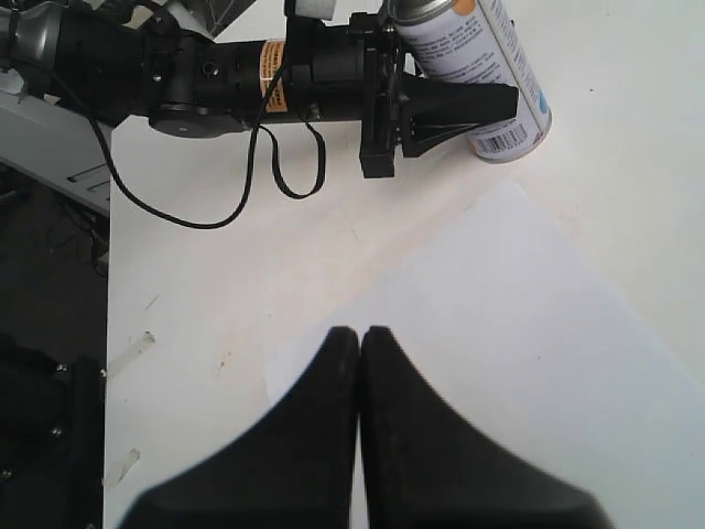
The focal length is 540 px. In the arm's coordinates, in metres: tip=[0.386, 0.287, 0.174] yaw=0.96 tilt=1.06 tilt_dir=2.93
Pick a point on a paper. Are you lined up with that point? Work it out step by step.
Paper: pixel (518, 333)
Spot straight below the gripper: (581, 504)
Gap right in the picture ≈ -0.016 m
Gap up in the picture ≈ 0.089 m
Picture right, in the arm's axes = (cos(yaw), sin(yaw)) = (cos(0.96), sin(0.96)) = (0.574, 0.819)
Picture up, in the arm's axes = (-sin(yaw), cos(yaw)) = (-0.819, 0.574)
Move = gap right × picture right + gap up × picture up = -0.016 × (0.574, 0.819) + 0.089 × (-0.819, 0.574) = (-0.082, 0.038) m
Goal = tip + move = (0.386, 0.287) + (-0.082, 0.038) = (0.304, 0.325) m
Distance to move = √((-0.082)² + 0.038²) = 0.090 m
Lined up (within 0.02 m)? 0.090 ≥ 0.02, so no
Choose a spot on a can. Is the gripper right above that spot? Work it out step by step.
Can: pixel (464, 41)
Spot straight below the gripper: (581, 504)
Gap right in the picture ≈ 0.007 m, ignoring height (the point only appears left of the landing spot because of the viewpoint)
Gap up in the picture ≈ 0.228 m
Picture right, in the arm's axes = (cos(yaw), sin(yaw)) = (cos(0.96), sin(0.96)) = (0.574, 0.819)
Picture up, in the arm's axes = (-sin(yaw), cos(yaw)) = (-0.819, 0.574)
Move = gap right × picture right + gap up × picture up = 0.007 × (0.574, 0.819) + 0.228 × (-0.819, 0.574) = (-0.183, 0.137) m
Goal = tip + move = (0.386, 0.287) + (-0.183, 0.137) = (0.203, 0.424) m
Distance to move = √((-0.183)² + 0.137²) = 0.229 m
Lined up (within 0.02 m)? 0.229 ≥ 0.02, so no
